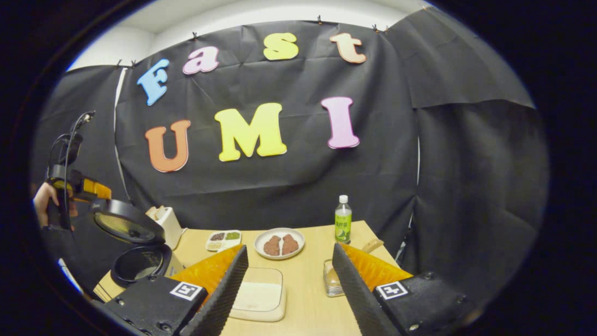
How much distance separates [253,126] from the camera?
0.84 m

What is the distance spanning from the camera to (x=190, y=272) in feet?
0.25

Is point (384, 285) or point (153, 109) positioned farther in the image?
point (153, 109)

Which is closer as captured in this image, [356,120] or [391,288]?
[391,288]

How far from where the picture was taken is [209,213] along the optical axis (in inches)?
33.24

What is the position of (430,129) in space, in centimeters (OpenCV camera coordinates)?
(73.6, -25.8, 73.5)

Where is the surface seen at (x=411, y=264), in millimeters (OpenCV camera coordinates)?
(817, 739, 839)

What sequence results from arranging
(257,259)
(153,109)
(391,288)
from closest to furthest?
(391,288) → (257,259) → (153,109)

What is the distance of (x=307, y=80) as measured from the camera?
82.4 cm

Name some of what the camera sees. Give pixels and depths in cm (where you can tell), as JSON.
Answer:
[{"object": "chopstick holder", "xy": [331, 279], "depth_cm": 35.3}, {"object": "worktop", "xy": [314, 317]}]

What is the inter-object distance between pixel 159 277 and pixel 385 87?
115.4 cm

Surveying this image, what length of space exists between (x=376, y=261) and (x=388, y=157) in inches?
35.89

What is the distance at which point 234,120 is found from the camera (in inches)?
32.54

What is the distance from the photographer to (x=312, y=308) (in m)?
0.30

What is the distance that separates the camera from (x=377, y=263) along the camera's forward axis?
0.10 m

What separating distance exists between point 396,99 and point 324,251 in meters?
0.98

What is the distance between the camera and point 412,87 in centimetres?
78.4

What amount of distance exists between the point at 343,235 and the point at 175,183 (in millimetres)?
897
